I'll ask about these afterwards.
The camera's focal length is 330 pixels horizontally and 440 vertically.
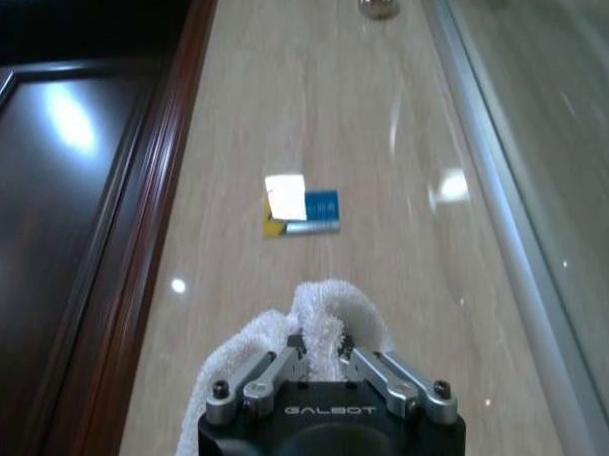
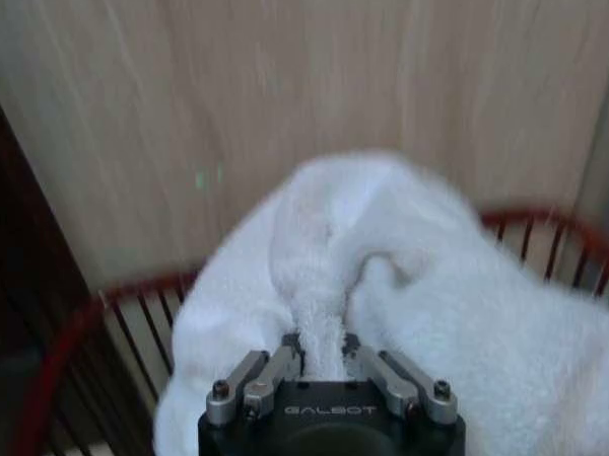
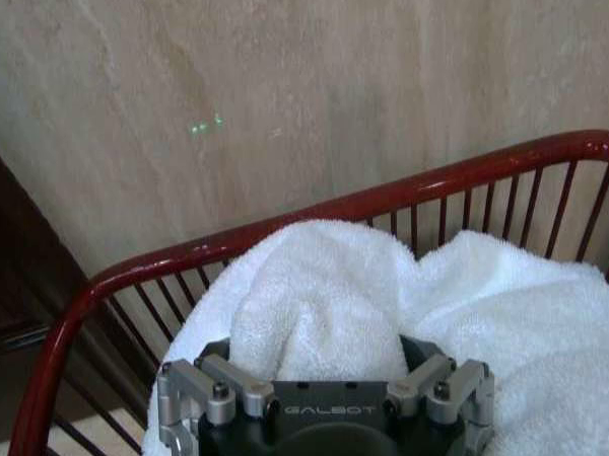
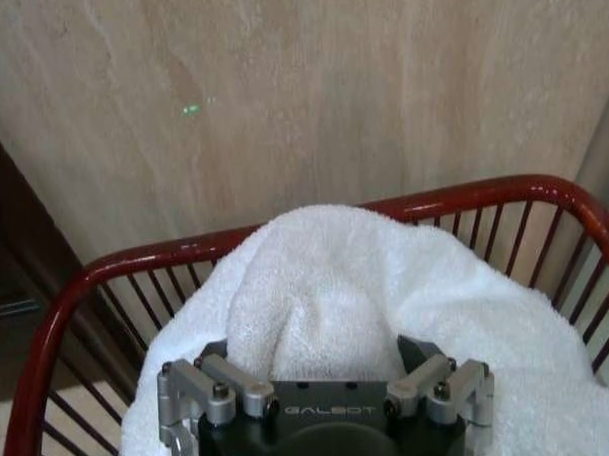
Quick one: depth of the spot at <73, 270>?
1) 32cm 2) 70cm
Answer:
1
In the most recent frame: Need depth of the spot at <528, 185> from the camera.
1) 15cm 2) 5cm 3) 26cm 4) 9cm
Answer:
3
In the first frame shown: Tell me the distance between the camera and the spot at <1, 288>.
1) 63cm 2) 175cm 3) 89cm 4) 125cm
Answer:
1
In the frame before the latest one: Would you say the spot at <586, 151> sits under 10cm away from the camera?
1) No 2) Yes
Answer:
1
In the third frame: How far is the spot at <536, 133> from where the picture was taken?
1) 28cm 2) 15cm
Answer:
1
